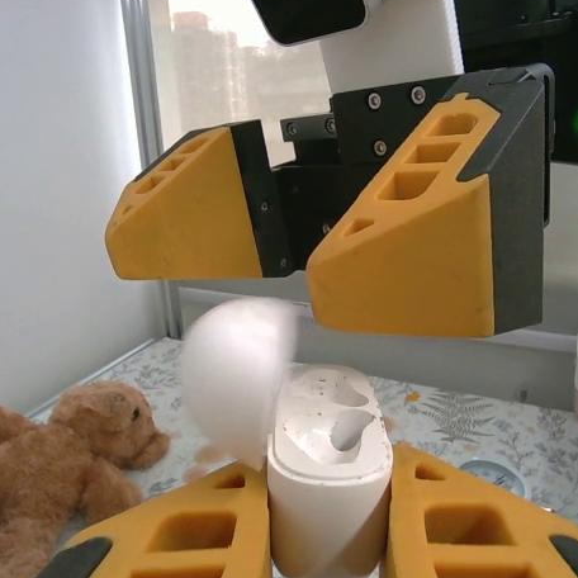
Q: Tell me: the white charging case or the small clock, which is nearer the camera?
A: The white charging case.
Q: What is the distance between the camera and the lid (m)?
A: 0.08 m.
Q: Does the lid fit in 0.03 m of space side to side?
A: Yes.
